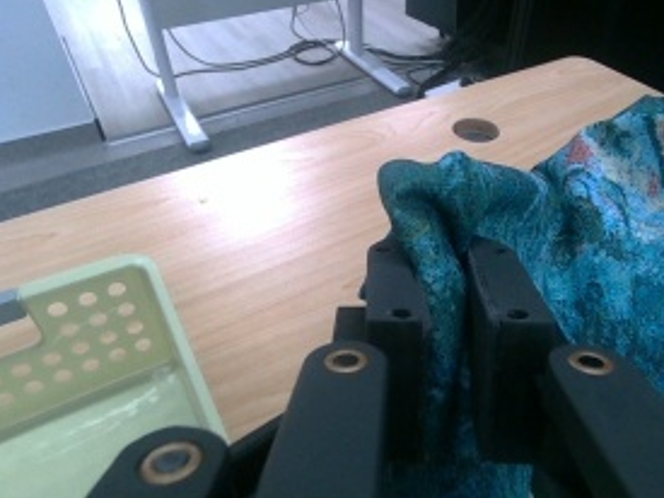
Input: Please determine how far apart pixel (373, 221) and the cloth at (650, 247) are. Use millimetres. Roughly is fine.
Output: about 293 mm
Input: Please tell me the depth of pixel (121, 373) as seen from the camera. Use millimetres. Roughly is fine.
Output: about 332 mm
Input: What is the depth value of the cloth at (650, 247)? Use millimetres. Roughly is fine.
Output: about 154 mm
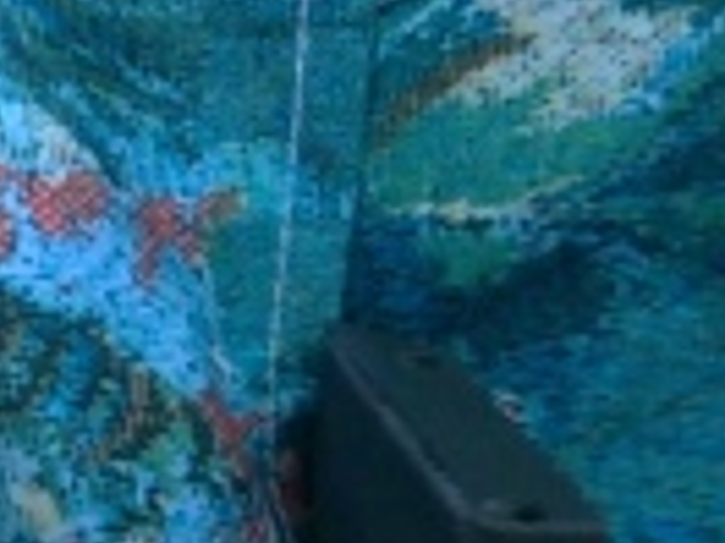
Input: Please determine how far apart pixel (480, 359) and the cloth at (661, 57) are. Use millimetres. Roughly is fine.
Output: about 39 mm
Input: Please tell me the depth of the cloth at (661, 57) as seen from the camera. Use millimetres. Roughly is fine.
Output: about 127 mm
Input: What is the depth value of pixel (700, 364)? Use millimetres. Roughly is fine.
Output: about 110 mm
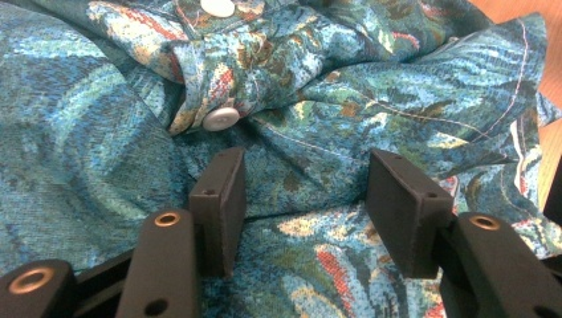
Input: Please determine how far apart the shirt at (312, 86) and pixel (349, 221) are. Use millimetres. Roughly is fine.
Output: about 55 mm
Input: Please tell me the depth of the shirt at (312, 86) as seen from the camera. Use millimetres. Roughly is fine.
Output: about 115 mm
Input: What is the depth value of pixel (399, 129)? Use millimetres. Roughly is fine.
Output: about 101 mm
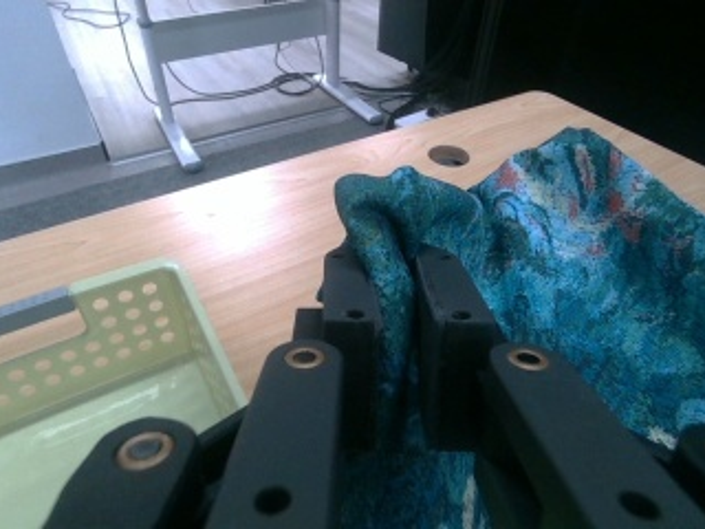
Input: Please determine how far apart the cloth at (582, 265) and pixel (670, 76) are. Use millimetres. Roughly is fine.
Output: about 1383 mm
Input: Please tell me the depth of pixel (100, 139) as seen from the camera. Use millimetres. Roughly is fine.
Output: about 1660 mm
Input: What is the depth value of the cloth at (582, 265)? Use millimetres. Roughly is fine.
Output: about 164 mm
